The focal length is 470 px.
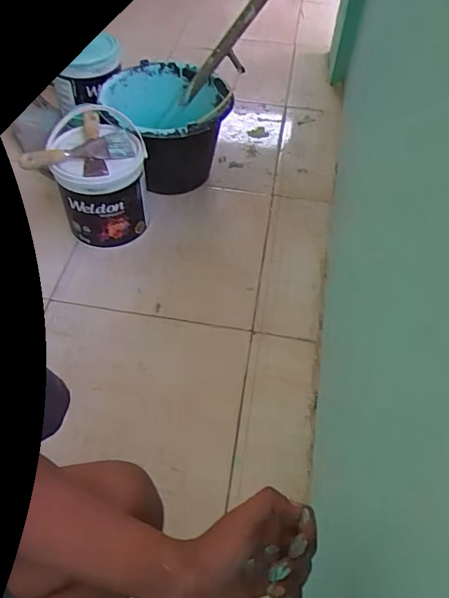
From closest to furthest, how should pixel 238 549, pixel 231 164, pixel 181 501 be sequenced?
pixel 238 549
pixel 181 501
pixel 231 164

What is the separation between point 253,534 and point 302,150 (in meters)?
1.082

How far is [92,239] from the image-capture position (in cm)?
98.9

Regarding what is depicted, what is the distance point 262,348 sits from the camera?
879mm

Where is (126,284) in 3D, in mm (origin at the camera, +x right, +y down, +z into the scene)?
(-231, -35, 1099)

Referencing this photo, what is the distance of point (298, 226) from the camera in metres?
1.085

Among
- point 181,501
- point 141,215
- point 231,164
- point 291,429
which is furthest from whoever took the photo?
point 231,164

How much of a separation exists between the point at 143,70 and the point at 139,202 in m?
0.372

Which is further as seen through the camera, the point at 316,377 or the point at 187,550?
the point at 316,377

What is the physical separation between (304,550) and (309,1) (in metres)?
2.048

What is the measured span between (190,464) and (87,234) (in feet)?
1.698

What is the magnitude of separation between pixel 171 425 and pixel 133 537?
380 millimetres

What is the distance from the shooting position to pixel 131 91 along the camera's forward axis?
1.127 m

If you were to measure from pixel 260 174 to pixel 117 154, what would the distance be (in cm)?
41.9

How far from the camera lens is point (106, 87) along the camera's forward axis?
1.088m

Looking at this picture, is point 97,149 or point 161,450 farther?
point 97,149

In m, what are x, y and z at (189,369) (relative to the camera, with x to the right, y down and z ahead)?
(-0.064, 0.129, 0.854)

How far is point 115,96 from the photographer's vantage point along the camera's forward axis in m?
1.096

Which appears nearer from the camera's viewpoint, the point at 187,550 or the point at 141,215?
the point at 187,550

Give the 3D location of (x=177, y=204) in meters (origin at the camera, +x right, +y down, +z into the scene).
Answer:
(-0.113, -0.231, 1.140)

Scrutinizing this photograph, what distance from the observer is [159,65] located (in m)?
1.098

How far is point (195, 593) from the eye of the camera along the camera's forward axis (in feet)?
1.213

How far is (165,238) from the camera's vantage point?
1051mm
